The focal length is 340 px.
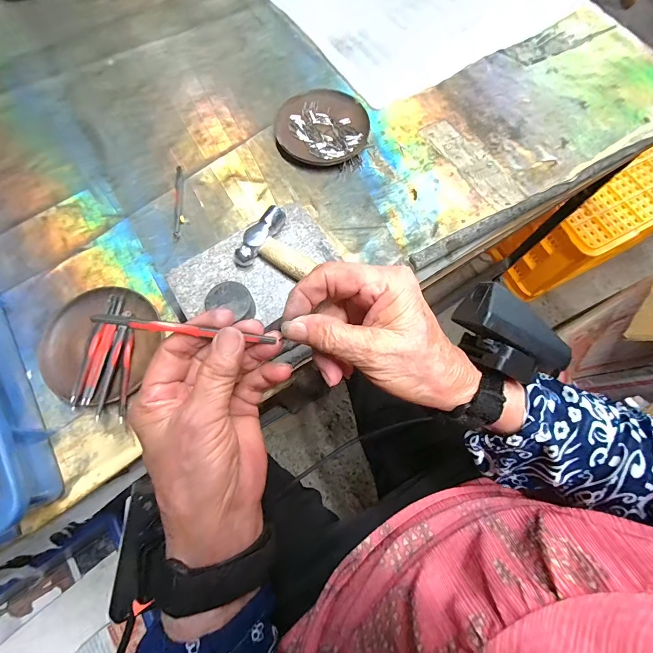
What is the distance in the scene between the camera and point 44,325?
35.5 cm

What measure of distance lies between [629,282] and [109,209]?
4.289 feet

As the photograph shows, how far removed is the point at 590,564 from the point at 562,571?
0.015m

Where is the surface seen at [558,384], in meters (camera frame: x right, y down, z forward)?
(0.162, 0.040, 0.239)

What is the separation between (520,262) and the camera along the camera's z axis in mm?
963

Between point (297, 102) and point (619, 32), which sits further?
point (619, 32)

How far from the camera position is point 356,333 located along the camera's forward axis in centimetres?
19.3

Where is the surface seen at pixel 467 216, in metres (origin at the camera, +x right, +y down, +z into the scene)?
(0.166, -0.130, 0.406)

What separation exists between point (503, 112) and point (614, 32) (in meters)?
0.253

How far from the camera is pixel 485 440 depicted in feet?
0.786

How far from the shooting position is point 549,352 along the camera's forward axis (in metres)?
0.205

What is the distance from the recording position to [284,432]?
2.736 feet

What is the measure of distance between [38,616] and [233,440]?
0.550 metres

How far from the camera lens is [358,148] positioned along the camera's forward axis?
1.402ft

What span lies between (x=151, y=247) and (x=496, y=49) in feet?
1.837

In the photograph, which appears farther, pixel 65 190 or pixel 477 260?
pixel 477 260

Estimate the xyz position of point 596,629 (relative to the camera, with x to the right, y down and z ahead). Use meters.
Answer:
(0.119, 0.133, 0.150)

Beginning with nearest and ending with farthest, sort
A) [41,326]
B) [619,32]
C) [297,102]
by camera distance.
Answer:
[41,326]
[297,102]
[619,32]

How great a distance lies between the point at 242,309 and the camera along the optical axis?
0.280m

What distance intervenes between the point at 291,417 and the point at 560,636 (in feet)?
2.385

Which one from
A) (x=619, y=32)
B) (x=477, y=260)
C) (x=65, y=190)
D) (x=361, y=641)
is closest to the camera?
(x=361, y=641)

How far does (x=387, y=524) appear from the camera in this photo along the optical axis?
0.311m

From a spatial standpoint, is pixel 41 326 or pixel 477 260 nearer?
pixel 41 326
